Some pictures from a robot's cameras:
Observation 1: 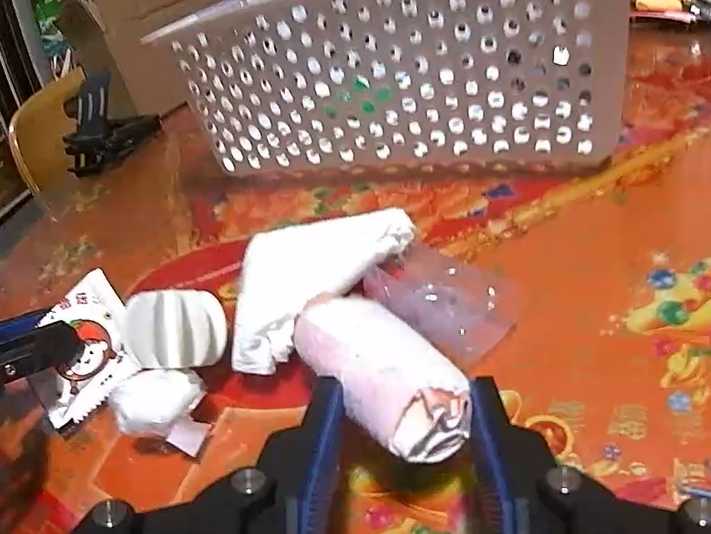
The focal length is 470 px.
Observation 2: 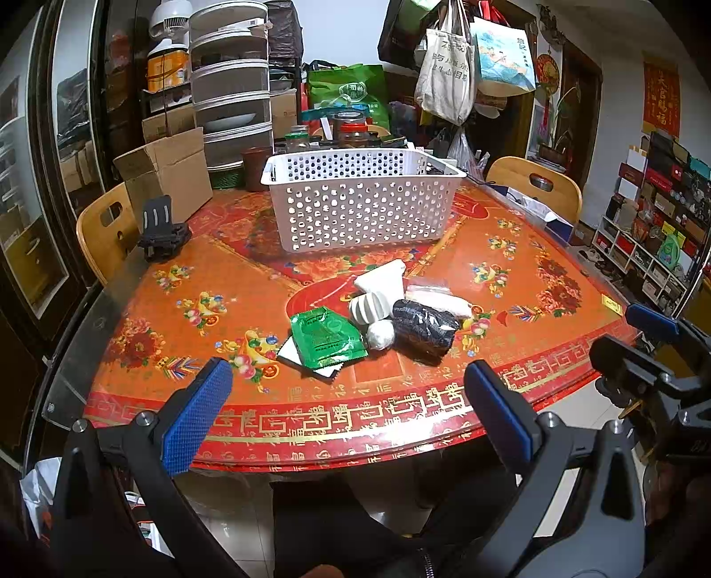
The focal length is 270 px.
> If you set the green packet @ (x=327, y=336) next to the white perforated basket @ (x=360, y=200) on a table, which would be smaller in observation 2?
The green packet.
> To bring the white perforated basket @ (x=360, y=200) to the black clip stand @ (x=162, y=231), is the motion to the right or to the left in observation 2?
Left.
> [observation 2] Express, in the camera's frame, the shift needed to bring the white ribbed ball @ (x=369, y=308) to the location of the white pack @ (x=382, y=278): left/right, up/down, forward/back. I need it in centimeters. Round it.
2 cm right, 3 cm up and 6 cm forward.
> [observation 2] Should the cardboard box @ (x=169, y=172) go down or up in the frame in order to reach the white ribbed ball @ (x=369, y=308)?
Down.
